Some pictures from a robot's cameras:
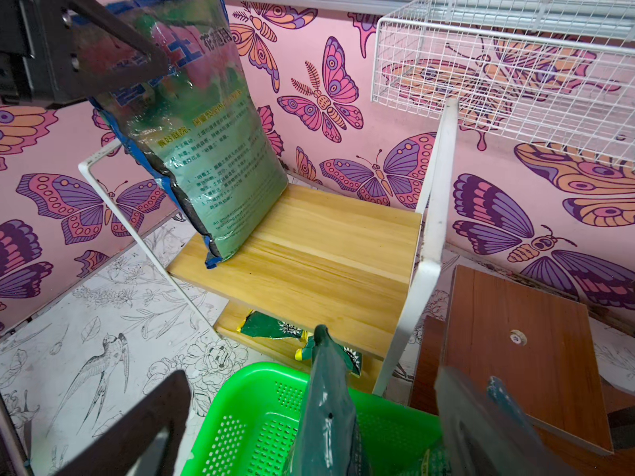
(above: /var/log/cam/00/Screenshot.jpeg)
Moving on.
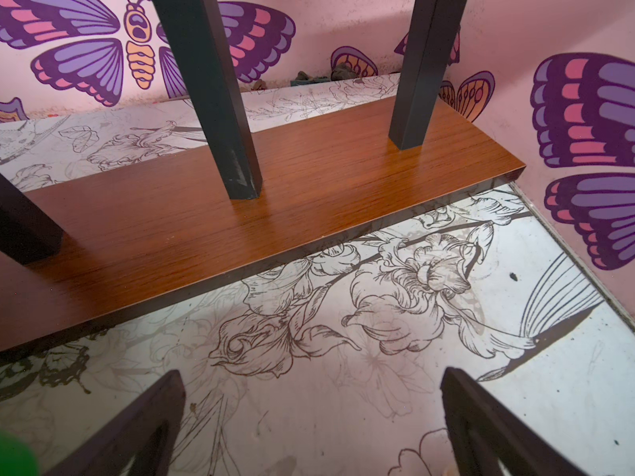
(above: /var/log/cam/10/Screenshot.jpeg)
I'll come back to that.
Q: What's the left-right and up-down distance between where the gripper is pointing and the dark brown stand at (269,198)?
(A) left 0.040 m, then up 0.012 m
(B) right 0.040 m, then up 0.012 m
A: A
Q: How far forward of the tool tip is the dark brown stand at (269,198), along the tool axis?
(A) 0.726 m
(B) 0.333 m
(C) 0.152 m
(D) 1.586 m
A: C
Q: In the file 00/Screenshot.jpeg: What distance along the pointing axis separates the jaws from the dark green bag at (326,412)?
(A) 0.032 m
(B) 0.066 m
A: A
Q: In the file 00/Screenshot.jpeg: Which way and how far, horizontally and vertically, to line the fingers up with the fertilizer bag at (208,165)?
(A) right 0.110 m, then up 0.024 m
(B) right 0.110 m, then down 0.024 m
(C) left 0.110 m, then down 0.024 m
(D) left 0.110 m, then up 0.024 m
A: D
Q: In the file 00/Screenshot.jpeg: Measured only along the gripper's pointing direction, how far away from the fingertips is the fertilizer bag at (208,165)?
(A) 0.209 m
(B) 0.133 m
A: A
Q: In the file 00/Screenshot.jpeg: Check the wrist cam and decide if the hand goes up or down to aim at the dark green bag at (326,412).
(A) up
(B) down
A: B
